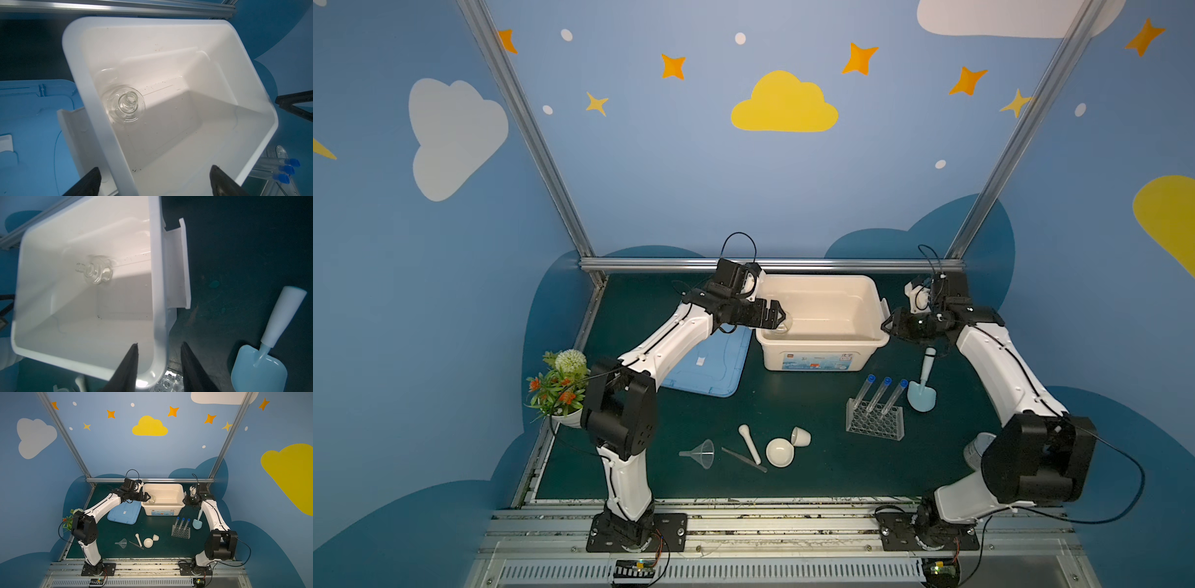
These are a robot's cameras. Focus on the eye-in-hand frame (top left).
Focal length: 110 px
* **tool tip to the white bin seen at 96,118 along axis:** 1.5 cm
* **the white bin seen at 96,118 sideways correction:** left 4.5 cm
